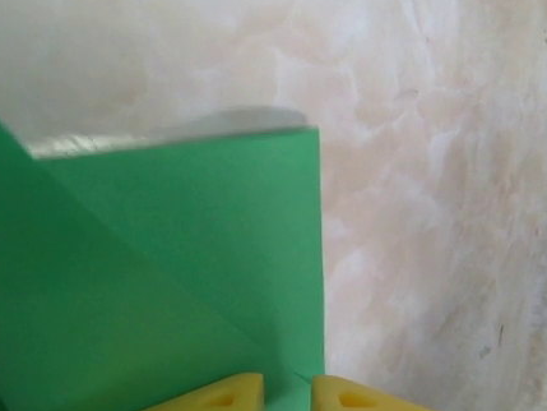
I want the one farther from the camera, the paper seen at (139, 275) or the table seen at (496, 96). table
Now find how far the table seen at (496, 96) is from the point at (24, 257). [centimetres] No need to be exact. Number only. 17
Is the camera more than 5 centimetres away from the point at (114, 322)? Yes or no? Yes.
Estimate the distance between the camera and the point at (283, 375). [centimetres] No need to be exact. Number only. 10
